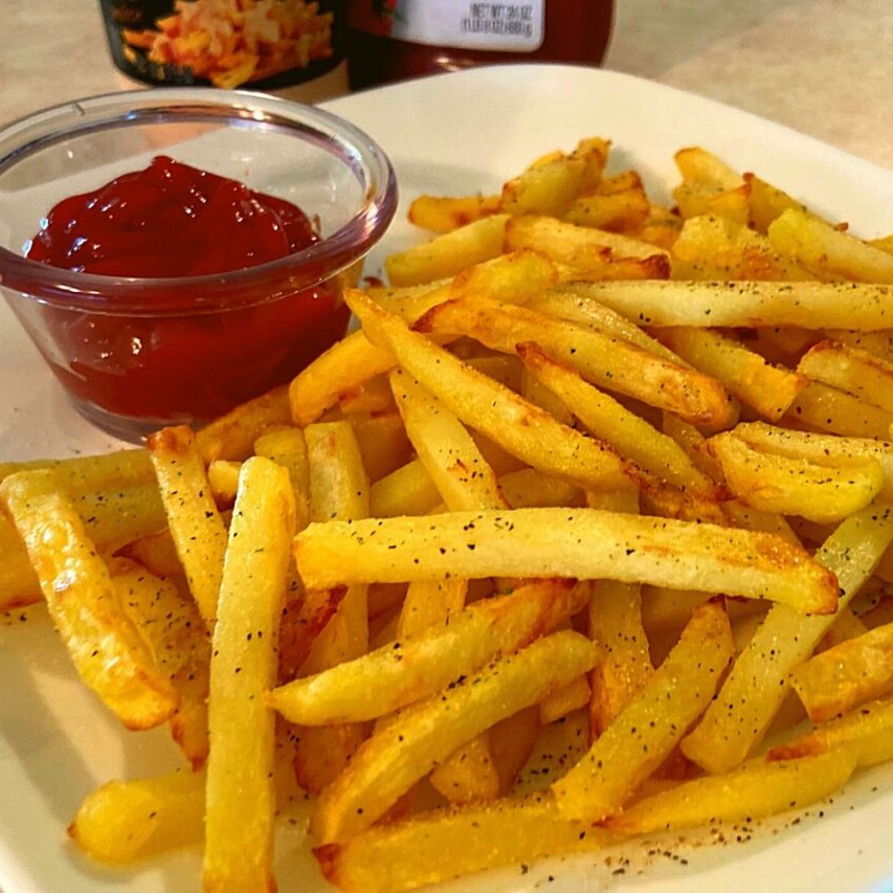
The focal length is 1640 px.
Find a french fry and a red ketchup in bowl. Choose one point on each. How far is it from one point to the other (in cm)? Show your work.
French fry: pixel (564, 551), depth ≈ 23.8 cm
Red ketchup in bowl: pixel (175, 250), depth ≈ 30.7 cm
Gap in the image plane ≈ 8.8 cm
Depth gap = 30.7 - 23.8 = 6.9 cm
Distance = sqrt(gap in the image plane^2 + depth gap^2) = sqrt(8.8^2 + 6.9^2) = 11.2 cm
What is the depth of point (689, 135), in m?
0.388
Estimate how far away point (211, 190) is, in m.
0.318
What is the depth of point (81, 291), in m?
0.289
